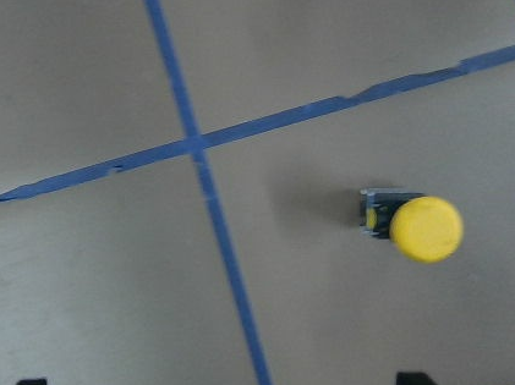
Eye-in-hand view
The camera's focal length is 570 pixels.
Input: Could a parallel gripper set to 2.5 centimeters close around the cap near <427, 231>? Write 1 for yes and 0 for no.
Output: 0
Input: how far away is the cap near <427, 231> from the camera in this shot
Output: 0.322 meters
